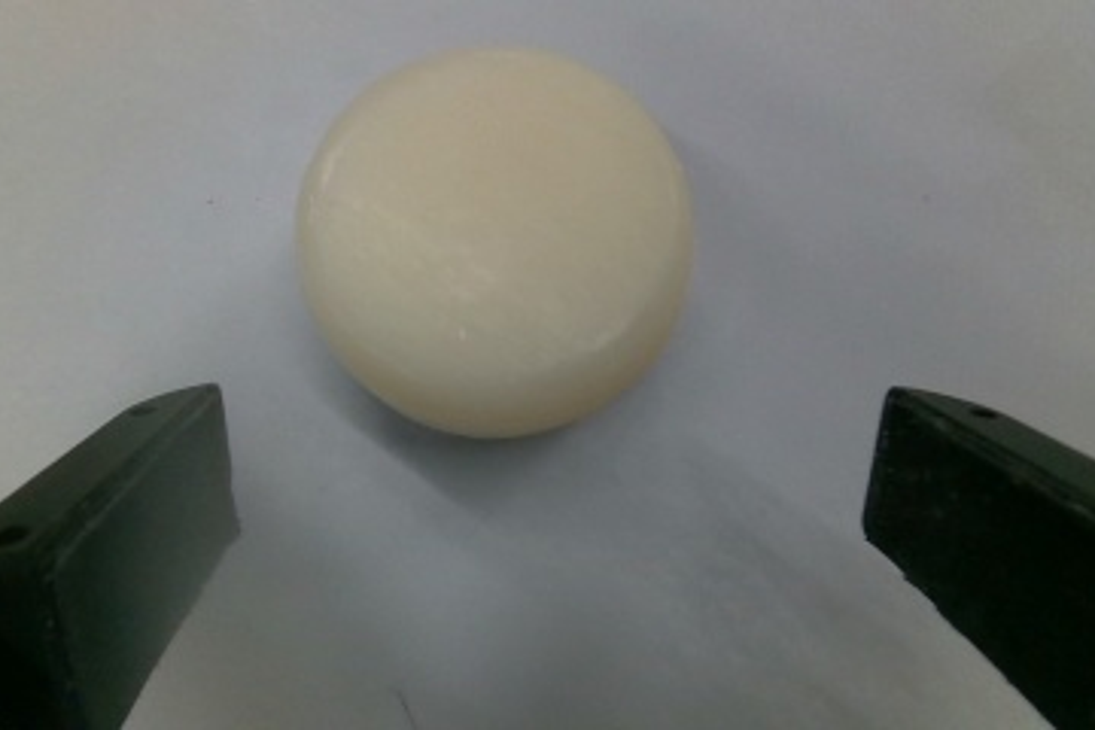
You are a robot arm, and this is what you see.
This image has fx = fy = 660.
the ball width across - 0.063 m
